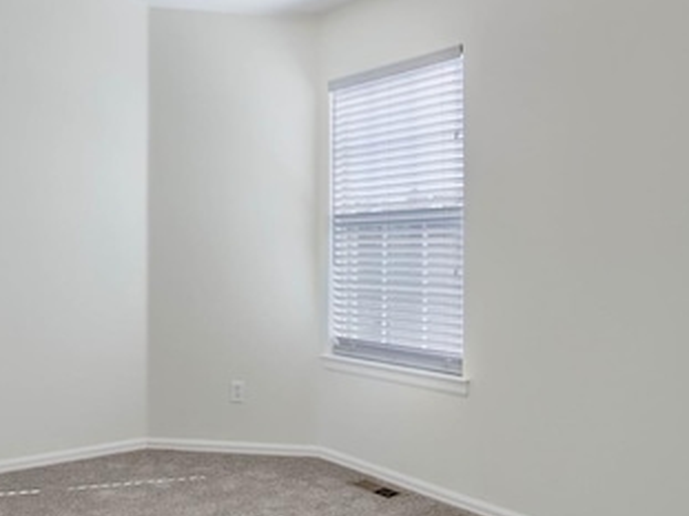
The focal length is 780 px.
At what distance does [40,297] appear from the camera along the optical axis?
3.91 meters

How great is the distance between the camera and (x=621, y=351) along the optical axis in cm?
299

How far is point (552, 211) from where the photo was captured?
10.5 ft

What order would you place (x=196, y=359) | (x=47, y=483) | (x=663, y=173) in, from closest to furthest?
(x=663, y=173), (x=47, y=483), (x=196, y=359)

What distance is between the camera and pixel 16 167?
12.6 ft

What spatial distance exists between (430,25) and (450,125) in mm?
488

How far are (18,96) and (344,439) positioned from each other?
2.46m

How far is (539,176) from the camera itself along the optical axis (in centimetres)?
326

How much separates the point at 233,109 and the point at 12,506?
7.70 feet

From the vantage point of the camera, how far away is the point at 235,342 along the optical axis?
14.2 ft

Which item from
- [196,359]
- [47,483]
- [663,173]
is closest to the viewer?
[663,173]

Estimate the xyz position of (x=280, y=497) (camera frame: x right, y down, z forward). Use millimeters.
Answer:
(-299, 1086, 3541)

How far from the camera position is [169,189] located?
4.31 meters

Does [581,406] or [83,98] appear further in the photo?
[83,98]

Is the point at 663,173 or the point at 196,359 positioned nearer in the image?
the point at 663,173

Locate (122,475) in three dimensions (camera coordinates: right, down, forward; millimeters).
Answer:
(-1101, 1076, 3775)

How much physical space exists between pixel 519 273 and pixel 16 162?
250cm

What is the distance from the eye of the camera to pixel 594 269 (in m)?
3.07

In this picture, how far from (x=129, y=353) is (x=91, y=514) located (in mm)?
1175

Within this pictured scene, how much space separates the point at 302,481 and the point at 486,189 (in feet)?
5.37

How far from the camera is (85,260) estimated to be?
13.4 ft

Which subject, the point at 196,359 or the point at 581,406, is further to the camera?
the point at 196,359

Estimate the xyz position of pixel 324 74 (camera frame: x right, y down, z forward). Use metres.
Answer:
(-0.12, -1.02, 4.35)
